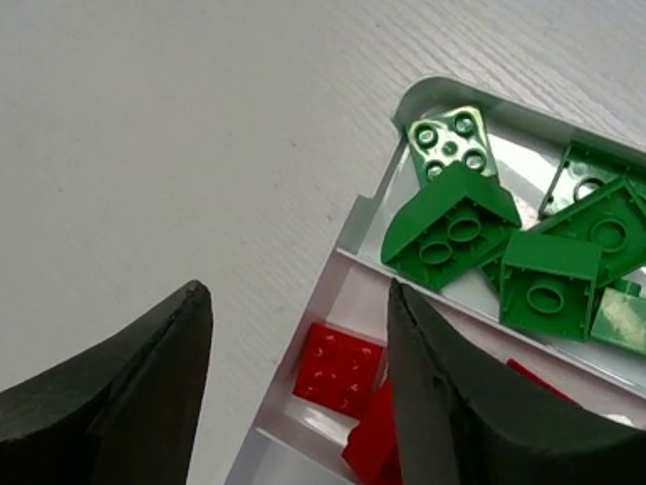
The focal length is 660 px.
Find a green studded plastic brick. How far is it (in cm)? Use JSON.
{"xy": [453, 227], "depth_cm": 25.7}
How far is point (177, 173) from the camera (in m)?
0.330
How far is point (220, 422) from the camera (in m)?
0.309
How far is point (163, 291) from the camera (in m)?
0.325
